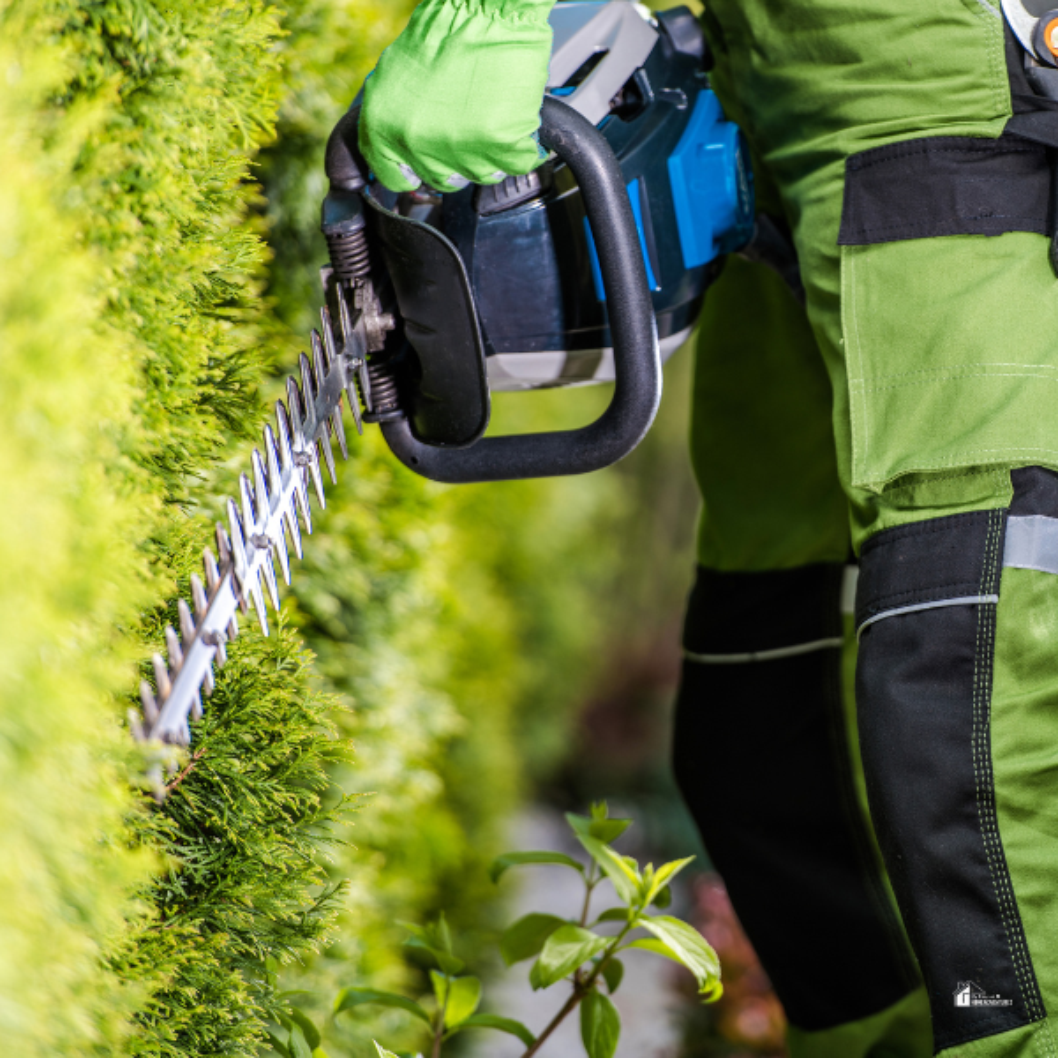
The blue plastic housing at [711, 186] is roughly 0.054 m across.
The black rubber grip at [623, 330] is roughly 0.200 m across.
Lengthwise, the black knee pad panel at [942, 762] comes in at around 0.300 m.
